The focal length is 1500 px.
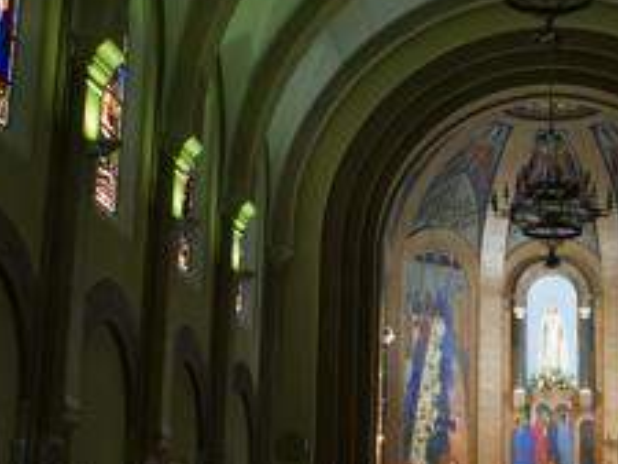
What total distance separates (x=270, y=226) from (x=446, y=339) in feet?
40.7

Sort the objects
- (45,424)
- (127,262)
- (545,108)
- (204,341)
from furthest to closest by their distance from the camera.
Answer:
1. (545,108)
2. (204,341)
3. (127,262)
4. (45,424)

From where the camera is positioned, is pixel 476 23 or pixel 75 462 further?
pixel 476 23

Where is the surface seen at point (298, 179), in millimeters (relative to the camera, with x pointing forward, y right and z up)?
(26478, -186, 920)

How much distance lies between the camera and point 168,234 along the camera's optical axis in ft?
61.1

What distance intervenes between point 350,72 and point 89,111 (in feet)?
37.4

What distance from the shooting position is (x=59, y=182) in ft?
49.5

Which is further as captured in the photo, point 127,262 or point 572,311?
point 572,311

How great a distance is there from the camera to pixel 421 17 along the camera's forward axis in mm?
26436

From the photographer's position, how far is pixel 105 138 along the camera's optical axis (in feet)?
51.6

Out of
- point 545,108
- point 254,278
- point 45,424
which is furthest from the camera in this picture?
point 545,108

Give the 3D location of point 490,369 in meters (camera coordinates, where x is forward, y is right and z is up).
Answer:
(37.85, 4.59, -3.48)

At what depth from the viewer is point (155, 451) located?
59.1ft

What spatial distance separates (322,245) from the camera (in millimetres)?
27083

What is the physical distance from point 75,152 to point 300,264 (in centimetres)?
1196

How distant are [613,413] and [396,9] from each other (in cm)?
1540

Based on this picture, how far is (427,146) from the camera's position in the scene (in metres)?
28.2

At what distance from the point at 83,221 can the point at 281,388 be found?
11483 millimetres

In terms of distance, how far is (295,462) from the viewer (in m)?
25.8

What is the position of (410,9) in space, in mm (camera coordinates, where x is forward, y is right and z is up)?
(26416, 1799, 3946)

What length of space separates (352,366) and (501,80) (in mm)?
5951

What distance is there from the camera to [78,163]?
15237mm

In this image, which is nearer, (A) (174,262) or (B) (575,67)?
(A) (174,262)
